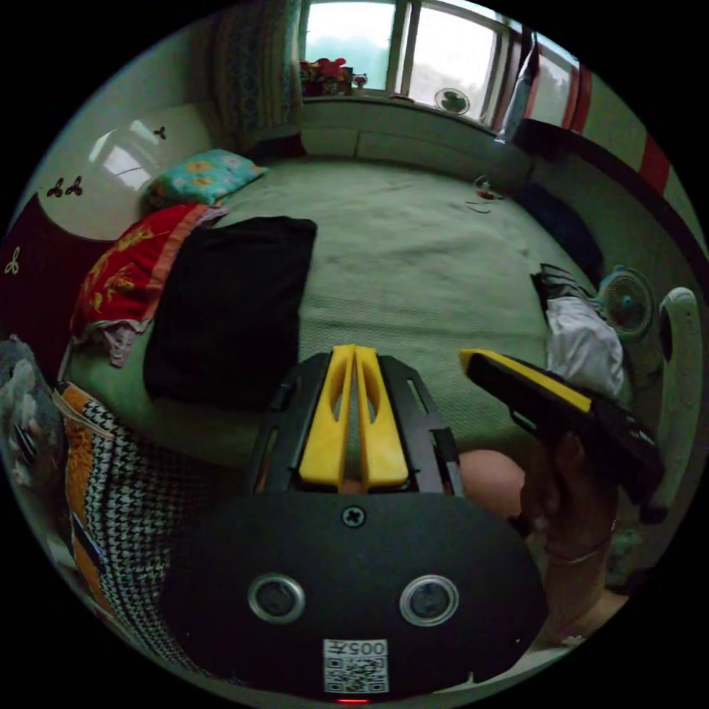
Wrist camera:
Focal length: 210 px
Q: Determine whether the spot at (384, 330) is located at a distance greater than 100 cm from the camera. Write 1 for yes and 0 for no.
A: 0
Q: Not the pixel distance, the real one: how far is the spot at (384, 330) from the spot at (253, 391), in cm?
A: 31.3 cm
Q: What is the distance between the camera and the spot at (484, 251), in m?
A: 0.671 m
